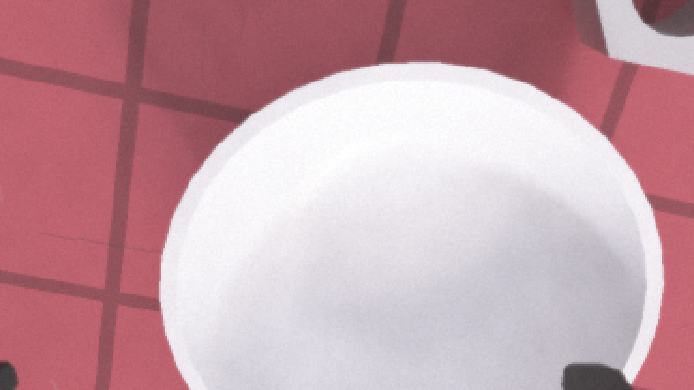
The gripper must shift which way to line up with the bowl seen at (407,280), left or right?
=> Right.
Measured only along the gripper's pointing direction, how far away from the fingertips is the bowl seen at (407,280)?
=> Approximately 5.8 cm.
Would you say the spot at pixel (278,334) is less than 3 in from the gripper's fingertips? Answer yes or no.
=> Yes.
